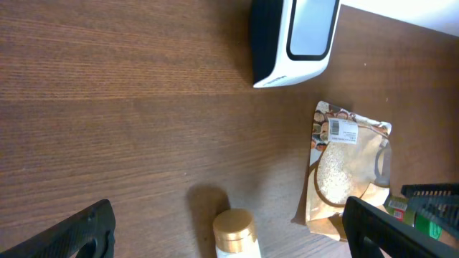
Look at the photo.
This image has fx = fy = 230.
1. Estimate the distance between the fingertips and the packet near [349, 158]. Give it in cm. Format: JSON
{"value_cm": 33.2}
